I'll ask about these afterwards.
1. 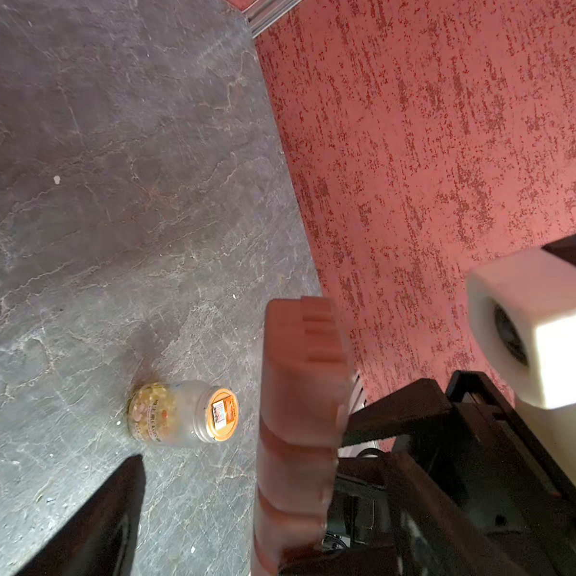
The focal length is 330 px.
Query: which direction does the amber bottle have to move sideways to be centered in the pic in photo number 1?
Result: Right
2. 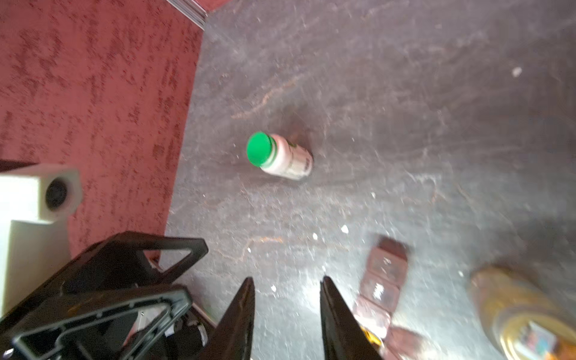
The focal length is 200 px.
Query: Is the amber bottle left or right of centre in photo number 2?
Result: Right
